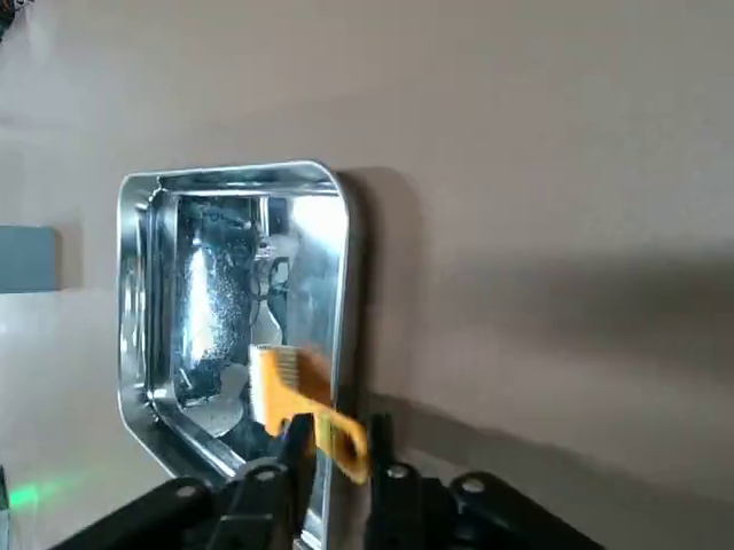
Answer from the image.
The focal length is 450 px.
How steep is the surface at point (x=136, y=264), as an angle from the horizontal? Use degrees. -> 62 deg
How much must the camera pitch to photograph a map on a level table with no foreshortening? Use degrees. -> 44 deg
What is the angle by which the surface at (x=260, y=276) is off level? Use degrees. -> 0 deg
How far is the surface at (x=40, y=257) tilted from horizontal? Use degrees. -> 87 deg
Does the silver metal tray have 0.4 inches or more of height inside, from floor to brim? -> Yes
